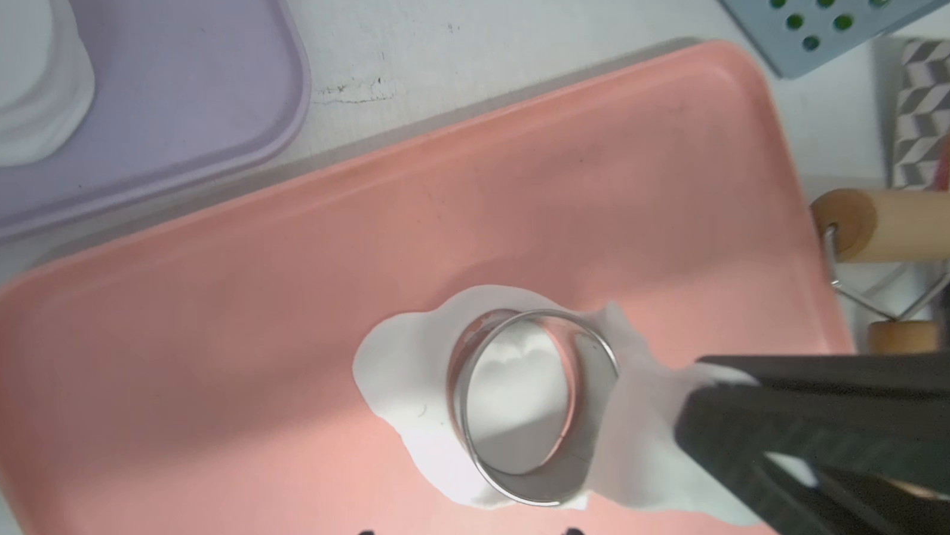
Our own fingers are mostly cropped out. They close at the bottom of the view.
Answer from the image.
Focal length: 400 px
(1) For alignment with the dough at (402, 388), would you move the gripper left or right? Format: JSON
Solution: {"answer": "left"}
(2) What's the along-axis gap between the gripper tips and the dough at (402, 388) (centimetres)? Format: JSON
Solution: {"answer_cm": 8.4}
